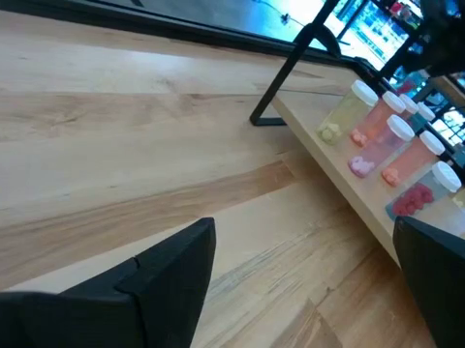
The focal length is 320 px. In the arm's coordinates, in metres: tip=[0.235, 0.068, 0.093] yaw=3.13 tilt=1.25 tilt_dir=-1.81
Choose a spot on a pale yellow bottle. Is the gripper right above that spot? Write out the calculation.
Pale yellow bottle: pixel (360, 100)
Going straight down, the gripper lands at: (184, 333)
Error right in the image ≈ 0.080 m
Error up in the image ≈ 0.182 m
Image right, in the arm's axes = (cos(yaw), sin(yaw)) = (cos(3.13), sin(3.13)) = (-1.000, 0.012)
Image up, in the arm's axes = (-sin(yaw), cos(yaw)) = (-0.012, -1.000)
Move = error right × image right + error up × image up = 0.080 × (-1.000, 0.012) + 0.182 × (-0.012, -1.000) = (-0.082, -0.181) m
Goal = tip + move = (0.235, 0.068) + (-0.082, -0.181) = (0.153, -0.113) m
Length of the move = √((-0.082)² + (-0.181)²) = 0.199 m
Lined up (within 0.02 m)? 0.199 ≥ 0.02, so no
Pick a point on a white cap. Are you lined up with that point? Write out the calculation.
White cap: pixel (444, 173)
Going straight down, the gripper lands at: (184, 333)
Error right in the image ≈ 0.149 m
Error up in the image ≈ 0.121 m
Image right, in the arm's axes = (cos(yaw), sin(yaw)) = (cos(3.13), sin(3.13)) = (-1.000, 0.012)
Image up, in the arm's axes = (-sin(yaw), cos(yaw)) = (-0.012, -1.000)
Move = error right × image right + error up × image up = 0.149 × (-1.000, 0.012) + 0.121 × (-0.012, -1.000) = (-0.150, -0.119) m
Goal = tip + move = (0.235, 0.068) + (-0.150, -0.119) = (0.085, -0.051) m
Length of the move = √((-0.150)² + (-0.119)²) = 0.191 m
Lined up (within 0.02 m)? 0.191 ≥ 0.02, so no
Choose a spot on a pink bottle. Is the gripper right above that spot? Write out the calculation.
Pink bottle: pixel (394, 134)
Going straight down, the gripper lands at: (184, 333)
Error right in the image ≈ 0.113 m
Error up in the image ≈ 0.156 m
Image right, in the arm's axes = (cos(yaw), sin(yaw)) = (cos(3.13), sin(3.13)) = (-1.000, 0.012)
Image up, in the arm's axes = (-sin(yaw), cos(yaw)) = (-0.012, -1.000)
Move = error right × image right + error up × image up = 0.113 × (-1.000, 0.012) + 0.156 × (-0.012, -1.000) = (-0.115, -0.155) m
Goal = tip + move = (0.235, 0.068) + (-0.115, -0.155) = (0.120, -0.087) m
Length of the move = √((-0.115)² + (-0.155)²) = 0.193 m
Lined up (within 0.02 m)? 0.193 ≥ 0.02, so no
